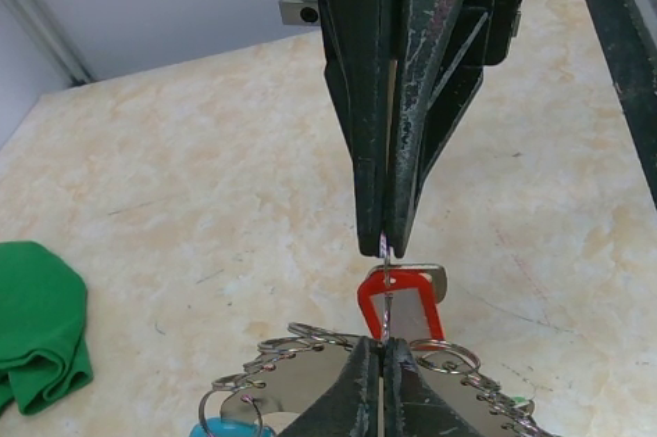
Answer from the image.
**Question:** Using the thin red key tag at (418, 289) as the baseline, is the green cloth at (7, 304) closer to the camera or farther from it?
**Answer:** farther

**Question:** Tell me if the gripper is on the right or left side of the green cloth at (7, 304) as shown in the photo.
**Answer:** right

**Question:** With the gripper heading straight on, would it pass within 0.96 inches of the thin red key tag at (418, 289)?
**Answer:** yes

